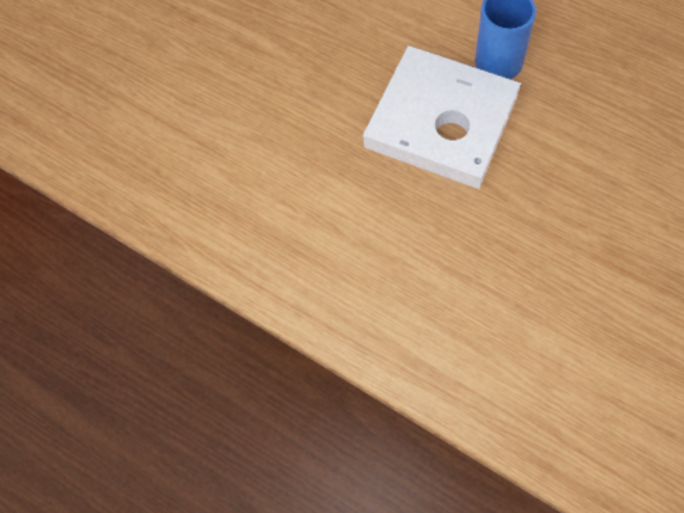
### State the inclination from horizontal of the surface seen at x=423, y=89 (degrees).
0

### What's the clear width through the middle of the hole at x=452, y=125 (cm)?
5

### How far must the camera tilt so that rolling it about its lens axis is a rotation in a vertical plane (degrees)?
69

